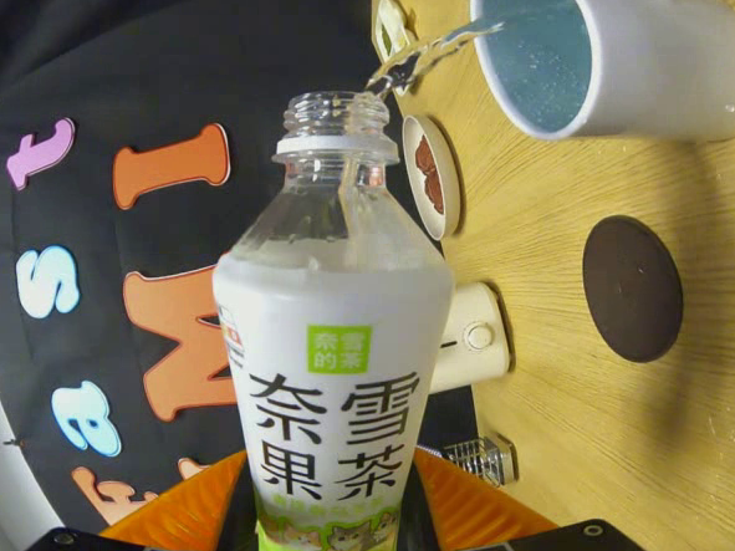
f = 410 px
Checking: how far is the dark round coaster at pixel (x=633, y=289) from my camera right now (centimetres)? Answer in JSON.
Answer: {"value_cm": 20.7}
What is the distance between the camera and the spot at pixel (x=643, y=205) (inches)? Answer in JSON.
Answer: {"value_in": 7.3}
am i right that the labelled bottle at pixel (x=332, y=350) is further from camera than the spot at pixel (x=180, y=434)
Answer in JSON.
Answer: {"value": false}
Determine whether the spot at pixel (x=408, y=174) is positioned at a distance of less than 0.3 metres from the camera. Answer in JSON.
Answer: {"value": false}
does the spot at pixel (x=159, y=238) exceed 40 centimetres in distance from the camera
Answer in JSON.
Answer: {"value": true}
